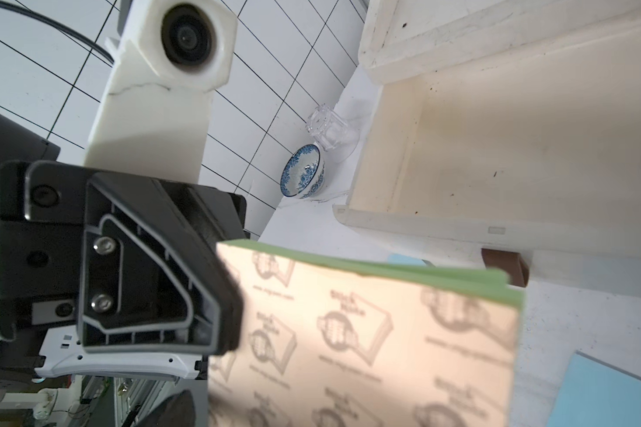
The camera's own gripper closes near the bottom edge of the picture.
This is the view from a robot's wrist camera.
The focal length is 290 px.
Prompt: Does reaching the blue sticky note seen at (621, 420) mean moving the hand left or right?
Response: right

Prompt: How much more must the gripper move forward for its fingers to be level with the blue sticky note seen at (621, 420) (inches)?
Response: 4.1

